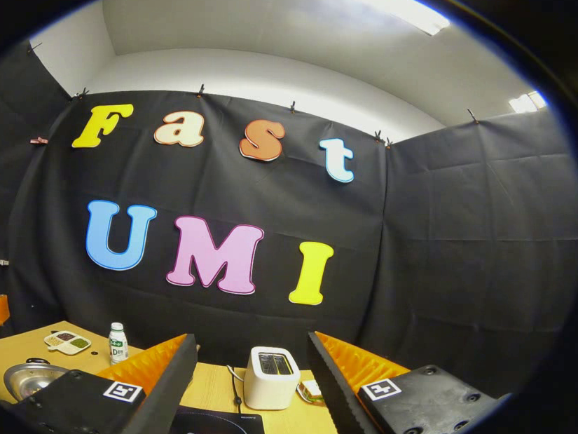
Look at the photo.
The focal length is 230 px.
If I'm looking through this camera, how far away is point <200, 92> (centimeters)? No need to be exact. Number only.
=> 110
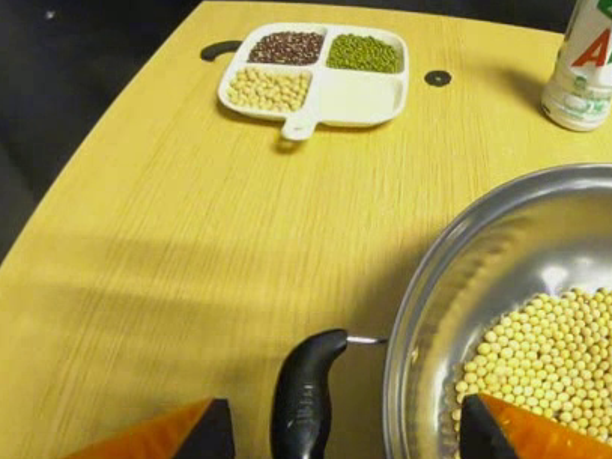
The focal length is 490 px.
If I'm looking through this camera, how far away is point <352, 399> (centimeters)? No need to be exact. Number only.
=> 24
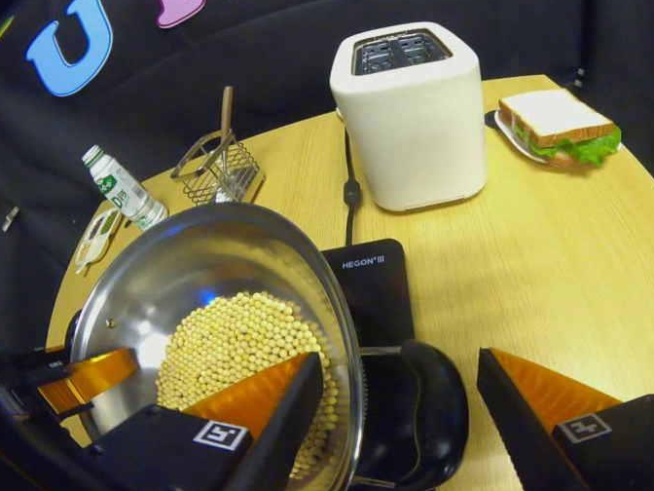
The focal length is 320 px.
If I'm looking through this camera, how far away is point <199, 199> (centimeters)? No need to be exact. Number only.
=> 43
